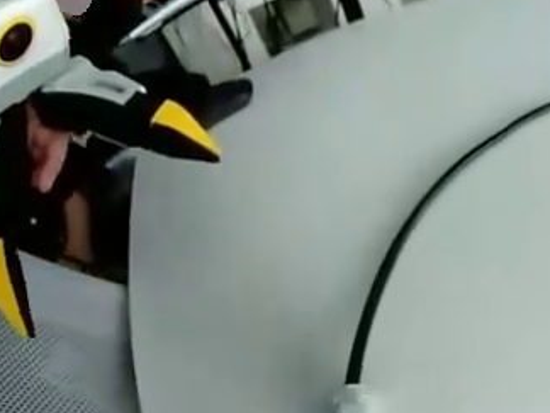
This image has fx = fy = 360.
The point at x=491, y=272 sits 150 mm from the camera.
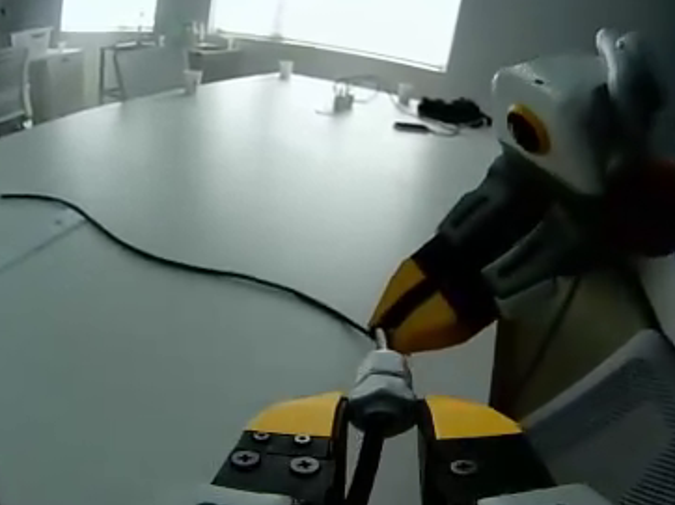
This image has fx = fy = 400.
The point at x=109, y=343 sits 338 mm from the camera.
